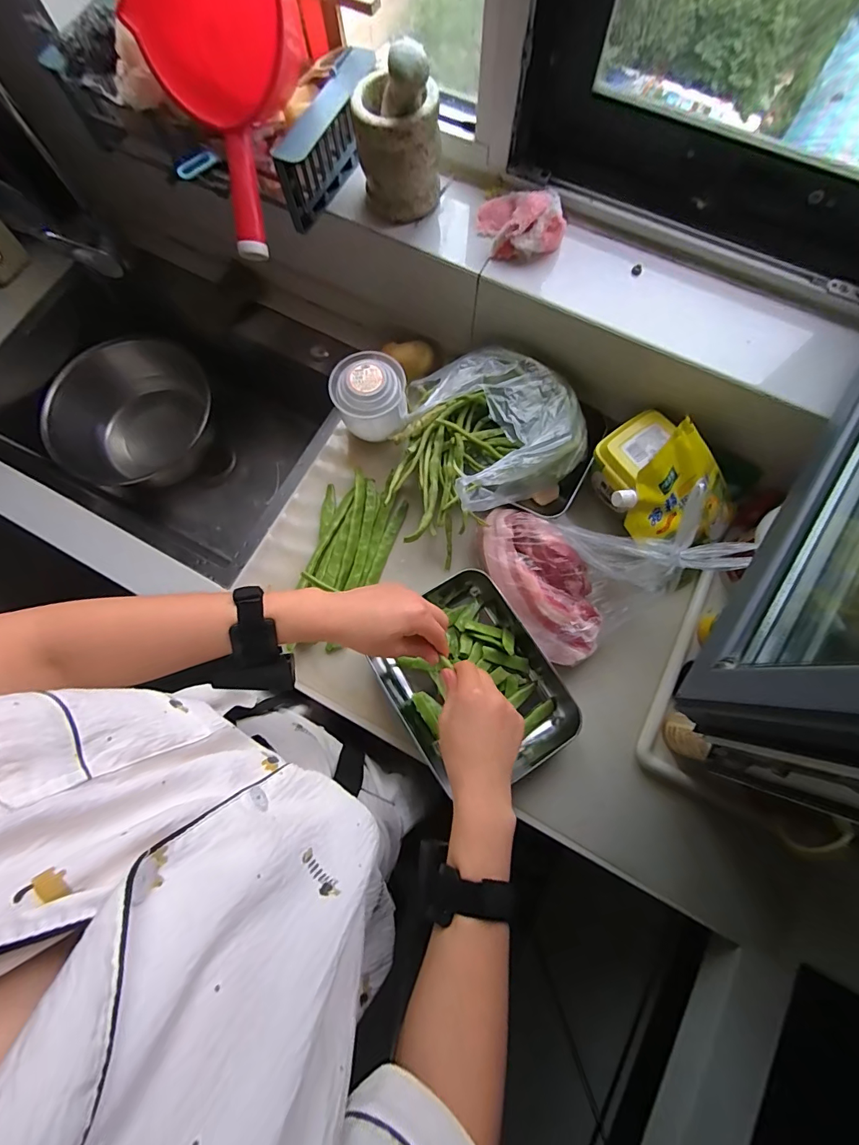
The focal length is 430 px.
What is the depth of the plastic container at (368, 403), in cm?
61.6
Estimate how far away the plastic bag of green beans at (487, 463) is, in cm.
57.6
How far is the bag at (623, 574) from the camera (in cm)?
54.7
